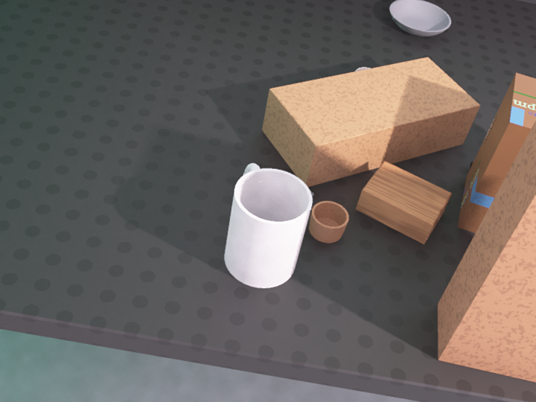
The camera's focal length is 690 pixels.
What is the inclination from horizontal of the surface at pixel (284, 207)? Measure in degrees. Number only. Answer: 90
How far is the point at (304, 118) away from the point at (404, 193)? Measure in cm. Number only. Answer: 14.0
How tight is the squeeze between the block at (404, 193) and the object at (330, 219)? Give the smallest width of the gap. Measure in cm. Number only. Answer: 3.1
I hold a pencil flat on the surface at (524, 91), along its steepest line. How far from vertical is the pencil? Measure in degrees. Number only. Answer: 90
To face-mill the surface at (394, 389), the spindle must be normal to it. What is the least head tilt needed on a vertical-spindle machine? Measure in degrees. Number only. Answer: 90
